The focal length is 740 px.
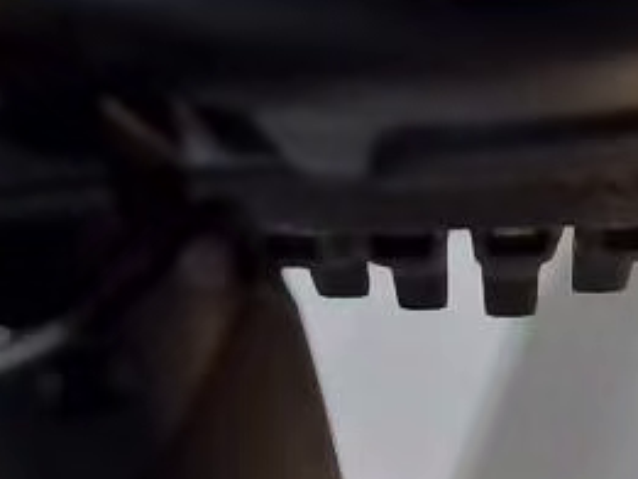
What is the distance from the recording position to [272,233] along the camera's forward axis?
7.9cm

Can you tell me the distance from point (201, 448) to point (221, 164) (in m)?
0.023

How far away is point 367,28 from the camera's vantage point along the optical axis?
0.052m

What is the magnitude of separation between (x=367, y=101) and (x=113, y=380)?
0.027m

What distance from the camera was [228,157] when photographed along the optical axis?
0.061 metres

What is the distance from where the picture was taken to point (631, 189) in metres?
0.064

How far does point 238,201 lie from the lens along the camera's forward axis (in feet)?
0.211

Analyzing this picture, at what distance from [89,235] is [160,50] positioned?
0.015 m

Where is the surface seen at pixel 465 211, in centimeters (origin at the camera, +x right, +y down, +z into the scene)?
(1.3, -0.2, 6.8)

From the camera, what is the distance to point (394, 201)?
6.6 centimetres

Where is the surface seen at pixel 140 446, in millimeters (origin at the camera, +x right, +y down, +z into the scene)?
(-13, 15, 54)

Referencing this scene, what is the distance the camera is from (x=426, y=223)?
70 mm

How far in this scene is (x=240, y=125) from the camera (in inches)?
2.32

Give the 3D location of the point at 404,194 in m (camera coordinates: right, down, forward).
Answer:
(0.007, -0.004, 0.064)

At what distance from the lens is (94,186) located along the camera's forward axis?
0.060 m
